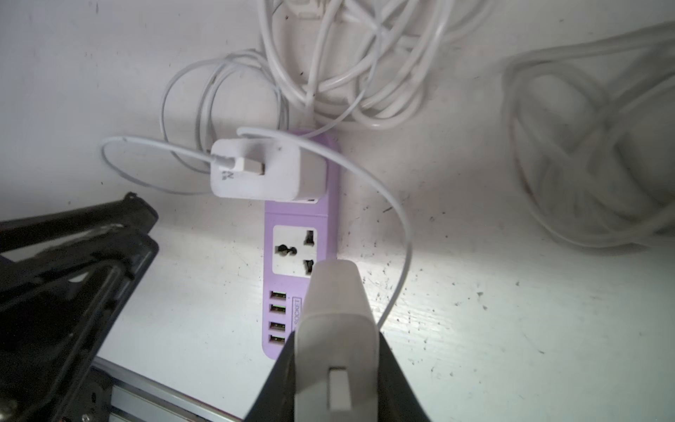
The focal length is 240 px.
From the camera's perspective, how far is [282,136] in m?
0.116

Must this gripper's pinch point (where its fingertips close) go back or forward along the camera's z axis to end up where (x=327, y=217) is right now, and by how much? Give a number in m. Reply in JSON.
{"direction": "forward", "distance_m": 0.071}

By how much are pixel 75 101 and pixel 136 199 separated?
0.237 meters

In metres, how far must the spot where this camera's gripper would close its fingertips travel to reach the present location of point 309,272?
0.078

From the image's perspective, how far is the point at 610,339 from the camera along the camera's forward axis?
15.5cm

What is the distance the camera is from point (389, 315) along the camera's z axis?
187mm

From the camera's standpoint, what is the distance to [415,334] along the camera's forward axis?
0.601ft

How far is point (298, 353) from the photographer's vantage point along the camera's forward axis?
72mm

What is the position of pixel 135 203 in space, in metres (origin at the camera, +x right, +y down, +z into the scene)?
(-0.108, -0.002, 0.126)

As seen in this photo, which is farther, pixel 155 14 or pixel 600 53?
pixel 155 14

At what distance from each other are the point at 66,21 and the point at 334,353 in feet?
1.336

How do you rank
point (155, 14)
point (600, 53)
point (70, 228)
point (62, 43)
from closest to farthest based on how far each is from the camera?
point (70, 228) → point (600, 53) → point (155, 14) → point (62, 43)

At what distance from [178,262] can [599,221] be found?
1.103 ft

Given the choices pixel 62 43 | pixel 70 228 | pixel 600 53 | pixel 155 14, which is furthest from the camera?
pixel 62 43

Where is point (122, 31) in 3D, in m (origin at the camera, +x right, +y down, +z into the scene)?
(-0.214, -0.165, 0.235)

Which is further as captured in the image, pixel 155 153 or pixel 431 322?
pixel 155 153

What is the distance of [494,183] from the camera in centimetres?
16.7

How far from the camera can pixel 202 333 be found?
8.94 inches

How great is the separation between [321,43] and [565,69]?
0.544ft

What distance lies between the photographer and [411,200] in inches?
7.09

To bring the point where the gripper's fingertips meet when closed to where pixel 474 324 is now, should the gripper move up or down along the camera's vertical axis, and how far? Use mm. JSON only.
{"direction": "down", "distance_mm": 30}

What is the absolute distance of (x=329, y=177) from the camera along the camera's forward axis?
16.9 centimetres

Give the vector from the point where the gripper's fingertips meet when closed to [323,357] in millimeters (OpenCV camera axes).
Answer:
(-3, -8, -23)

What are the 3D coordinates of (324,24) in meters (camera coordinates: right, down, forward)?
(-0.009, -0.128, 0.176)

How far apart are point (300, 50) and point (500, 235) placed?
20.5cm

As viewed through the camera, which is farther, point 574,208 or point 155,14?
point 155,14

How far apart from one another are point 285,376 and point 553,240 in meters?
0.188
